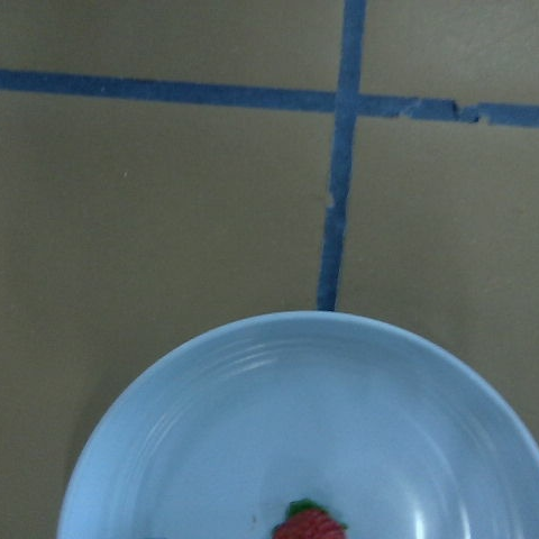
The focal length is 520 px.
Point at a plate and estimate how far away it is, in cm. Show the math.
Position in the image: (334, 409)
Edges: (98, 425), (522, 425)
Size in the image = 522 - 98 = 424 px
Actual size ~ 16.4 cm
Depth = focal length * actual size / size in the image = 520 * 16.4 / 424 = 20.1 cm
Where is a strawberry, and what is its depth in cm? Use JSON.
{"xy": [309, 521], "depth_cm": 21.9}
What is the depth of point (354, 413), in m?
0.223
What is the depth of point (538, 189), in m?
0.226
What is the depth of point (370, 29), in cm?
23.3
